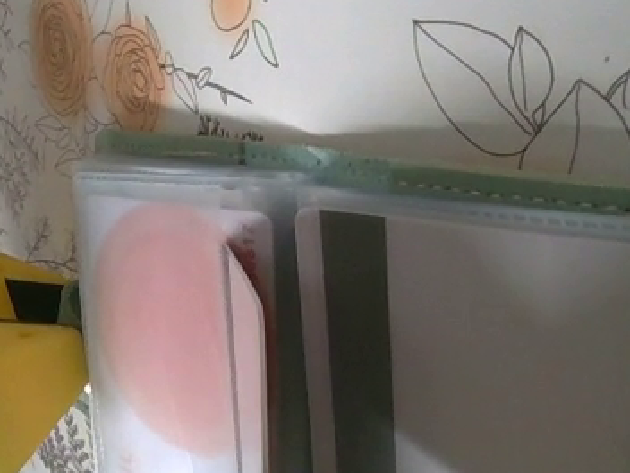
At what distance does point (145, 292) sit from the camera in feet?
0.48

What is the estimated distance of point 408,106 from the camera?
0.11 meters

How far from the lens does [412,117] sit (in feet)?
0.36

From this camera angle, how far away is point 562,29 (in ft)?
0.30

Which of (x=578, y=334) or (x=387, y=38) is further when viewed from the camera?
(x=387, y=38)

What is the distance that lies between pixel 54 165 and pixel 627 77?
17.0 centimetres

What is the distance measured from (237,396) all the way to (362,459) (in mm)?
28

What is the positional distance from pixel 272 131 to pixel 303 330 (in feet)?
0.13

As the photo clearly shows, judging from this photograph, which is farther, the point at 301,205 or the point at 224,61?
the point at 224,61

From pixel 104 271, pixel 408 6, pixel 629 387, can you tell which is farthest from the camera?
pixel 104 271

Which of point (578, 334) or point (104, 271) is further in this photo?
point (104, 271)

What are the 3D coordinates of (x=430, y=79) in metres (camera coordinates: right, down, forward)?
(0.017, -0.023, 0.108)

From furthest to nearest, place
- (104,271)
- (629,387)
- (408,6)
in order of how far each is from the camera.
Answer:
(104,271) → (408,6) → (629,387)

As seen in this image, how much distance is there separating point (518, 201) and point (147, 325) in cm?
8.4

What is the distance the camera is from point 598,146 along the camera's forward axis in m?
0.09

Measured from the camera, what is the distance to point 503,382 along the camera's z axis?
0.10m

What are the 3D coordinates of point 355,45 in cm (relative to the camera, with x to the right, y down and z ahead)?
(0.6, -3.1, 11.7)

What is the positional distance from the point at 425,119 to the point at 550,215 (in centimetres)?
2.8

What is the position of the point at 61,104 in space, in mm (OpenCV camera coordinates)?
(-74, -38, 200)

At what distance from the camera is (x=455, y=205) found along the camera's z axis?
100 mm

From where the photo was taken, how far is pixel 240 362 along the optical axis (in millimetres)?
131

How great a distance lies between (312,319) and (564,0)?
0.205 ft

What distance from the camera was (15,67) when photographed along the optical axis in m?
0.22
